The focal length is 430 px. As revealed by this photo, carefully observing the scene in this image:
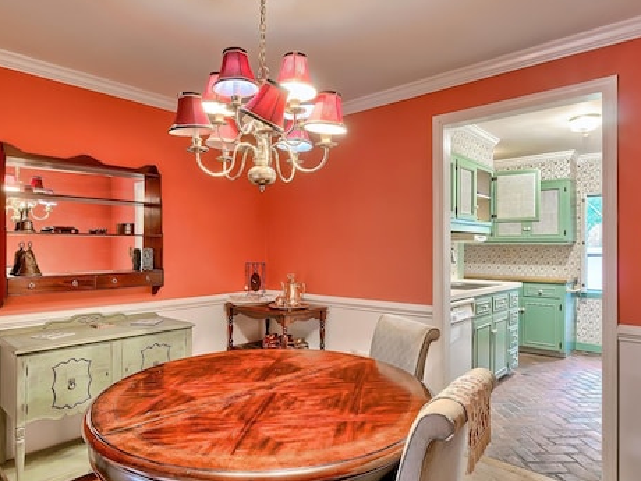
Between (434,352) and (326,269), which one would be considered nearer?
(434,352)

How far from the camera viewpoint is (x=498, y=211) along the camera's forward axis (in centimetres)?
565

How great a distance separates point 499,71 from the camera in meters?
2.68

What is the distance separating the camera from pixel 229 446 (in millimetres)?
1201

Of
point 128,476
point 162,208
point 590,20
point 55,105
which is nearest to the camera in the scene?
point 128,476

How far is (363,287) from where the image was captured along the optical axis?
3331 millimetres

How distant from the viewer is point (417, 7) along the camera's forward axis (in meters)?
2.02

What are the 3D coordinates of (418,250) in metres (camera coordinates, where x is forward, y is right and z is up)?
(3.03, 0.67, -0.07)

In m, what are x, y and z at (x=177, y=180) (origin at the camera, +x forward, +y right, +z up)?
(3.28, -1.12, 0.47)

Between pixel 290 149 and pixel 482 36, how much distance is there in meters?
1.30

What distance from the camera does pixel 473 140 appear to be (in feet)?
14.0

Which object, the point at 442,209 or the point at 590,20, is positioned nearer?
the point at 590,20

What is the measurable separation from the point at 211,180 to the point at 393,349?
207 centimetres

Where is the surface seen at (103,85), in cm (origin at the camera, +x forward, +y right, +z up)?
(284, -148, 105)

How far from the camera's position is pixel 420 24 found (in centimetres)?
218

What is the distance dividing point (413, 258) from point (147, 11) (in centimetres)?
218

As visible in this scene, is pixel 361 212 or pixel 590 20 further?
pixel 361 212

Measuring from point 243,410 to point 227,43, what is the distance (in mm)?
1899

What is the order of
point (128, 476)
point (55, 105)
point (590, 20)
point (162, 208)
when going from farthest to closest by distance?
1. point (162, 208)
2. point (55, 105)
3. point (590, 20)
4. point (128, 476)

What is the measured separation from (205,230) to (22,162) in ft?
4.45

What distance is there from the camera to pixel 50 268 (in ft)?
8.65

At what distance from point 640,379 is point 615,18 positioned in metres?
1.82

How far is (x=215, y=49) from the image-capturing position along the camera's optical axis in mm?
2403
